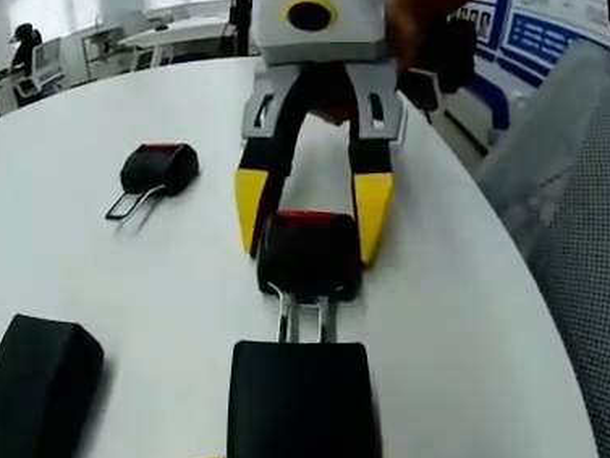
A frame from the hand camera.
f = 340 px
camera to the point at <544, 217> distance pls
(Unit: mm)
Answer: About 239 millimeters from the camera.
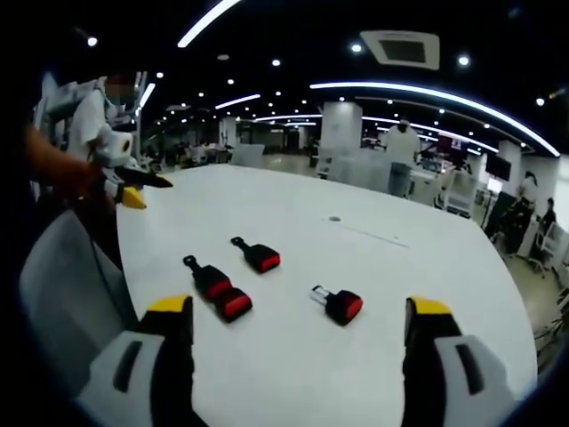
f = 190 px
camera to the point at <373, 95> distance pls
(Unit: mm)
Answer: About 4160 millimeters from the camera.
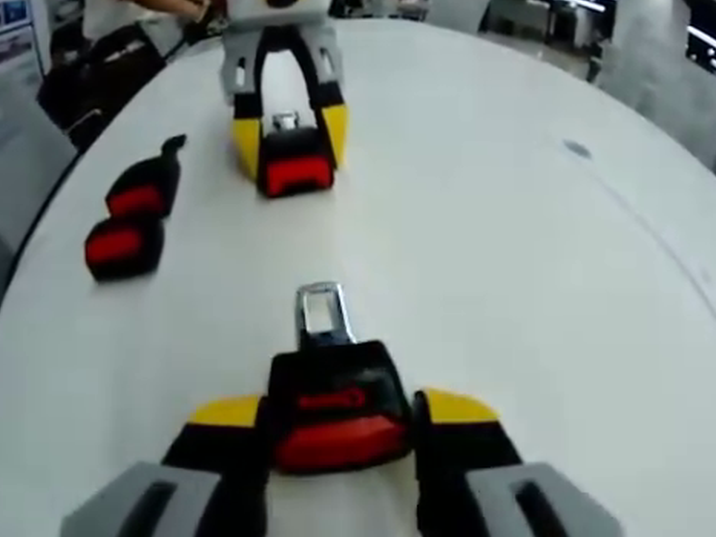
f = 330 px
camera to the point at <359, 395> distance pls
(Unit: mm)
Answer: About 102 millimeters from the camera.
